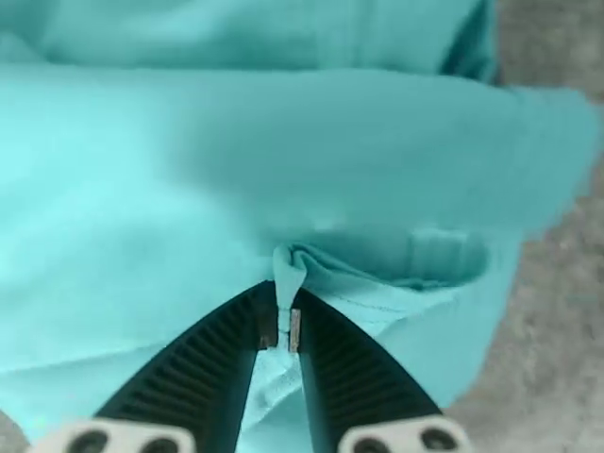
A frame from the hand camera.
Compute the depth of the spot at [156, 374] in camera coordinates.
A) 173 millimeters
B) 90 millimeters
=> B
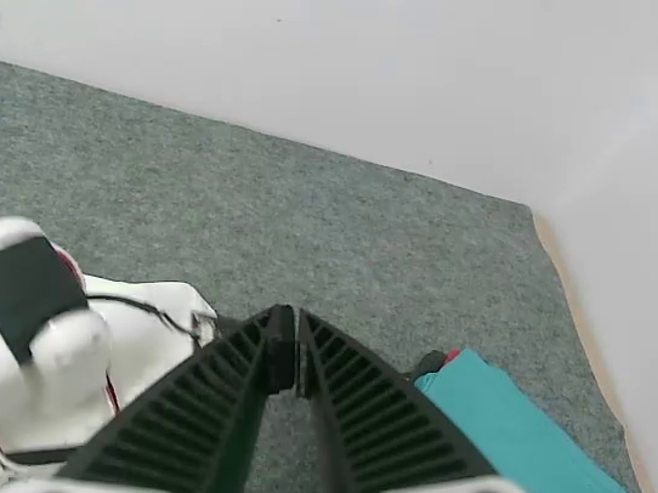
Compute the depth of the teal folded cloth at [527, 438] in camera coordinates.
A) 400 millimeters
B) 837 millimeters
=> A
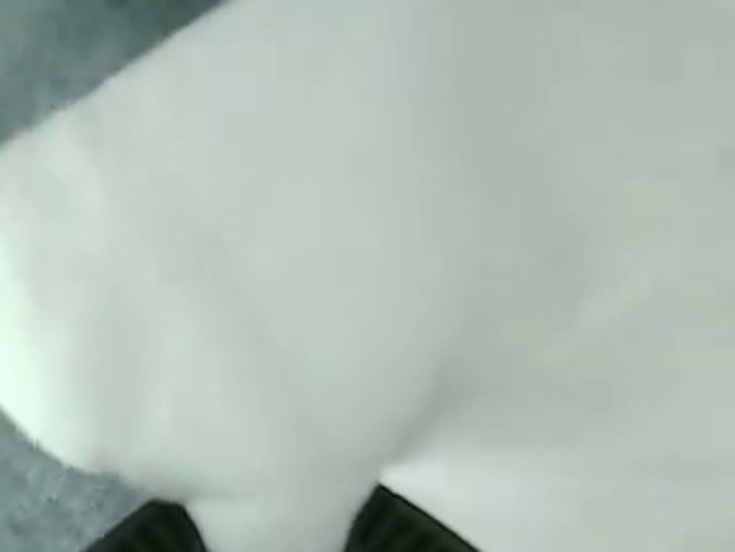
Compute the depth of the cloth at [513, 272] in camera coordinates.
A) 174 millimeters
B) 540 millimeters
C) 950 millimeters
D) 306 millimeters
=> A
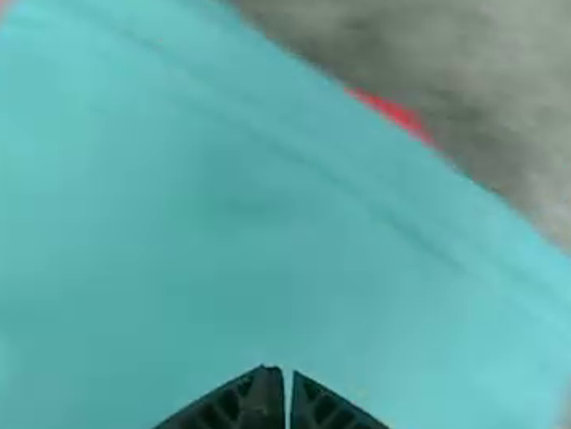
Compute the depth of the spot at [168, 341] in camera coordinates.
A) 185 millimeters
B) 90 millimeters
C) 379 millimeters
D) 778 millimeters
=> A
